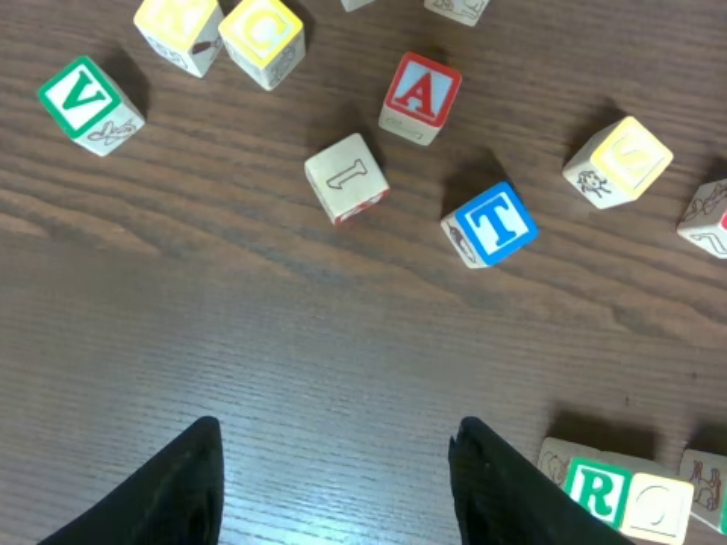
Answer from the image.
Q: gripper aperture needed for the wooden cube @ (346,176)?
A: 31 mm
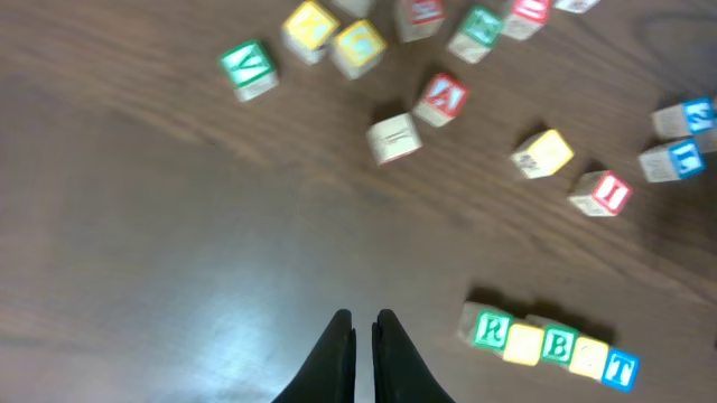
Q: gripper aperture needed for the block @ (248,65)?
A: 33 mm
